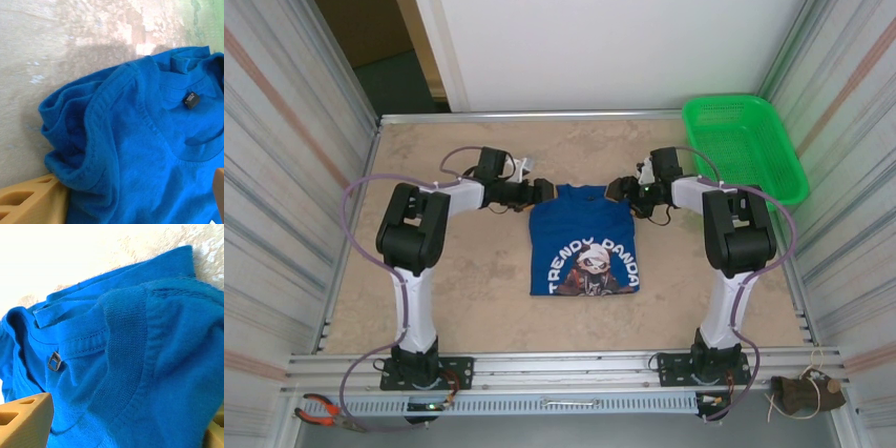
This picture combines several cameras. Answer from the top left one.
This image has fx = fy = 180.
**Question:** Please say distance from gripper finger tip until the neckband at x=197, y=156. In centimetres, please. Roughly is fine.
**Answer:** 9 centimetres

